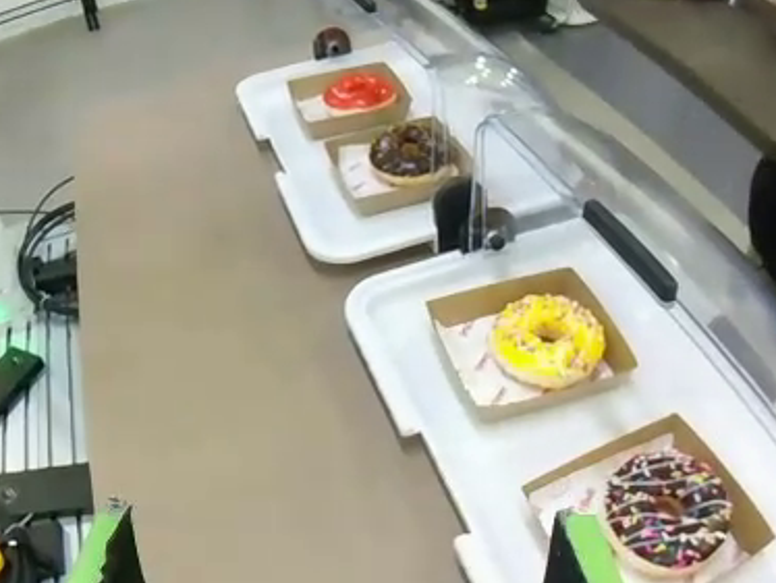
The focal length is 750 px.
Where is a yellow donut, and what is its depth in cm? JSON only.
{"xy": [546, 341], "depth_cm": 62.0}
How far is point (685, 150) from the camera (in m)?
2.295
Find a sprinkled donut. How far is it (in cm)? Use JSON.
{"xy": [667, 503], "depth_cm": 47.3}
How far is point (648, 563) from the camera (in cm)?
44.9
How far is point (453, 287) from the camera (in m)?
0.692
